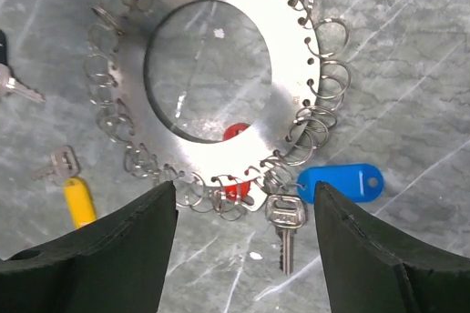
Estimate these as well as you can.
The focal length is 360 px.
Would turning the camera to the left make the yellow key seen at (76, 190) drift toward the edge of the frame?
No.
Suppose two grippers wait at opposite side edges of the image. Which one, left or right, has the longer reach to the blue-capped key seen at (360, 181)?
Left.
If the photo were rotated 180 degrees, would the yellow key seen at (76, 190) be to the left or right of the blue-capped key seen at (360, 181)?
Right.
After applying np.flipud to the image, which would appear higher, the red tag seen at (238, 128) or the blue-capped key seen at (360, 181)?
The blue-capped key.
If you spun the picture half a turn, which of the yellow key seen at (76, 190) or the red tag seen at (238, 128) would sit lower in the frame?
The red tag.
